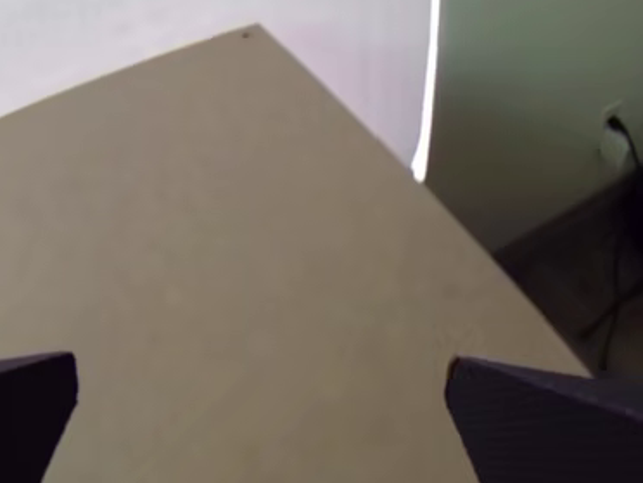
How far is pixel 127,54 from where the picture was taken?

about 0.557 meters

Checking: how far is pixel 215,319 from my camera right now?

about 0.333 meters

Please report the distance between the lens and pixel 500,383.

about 0.091 meters

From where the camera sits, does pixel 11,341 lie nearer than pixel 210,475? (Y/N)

N

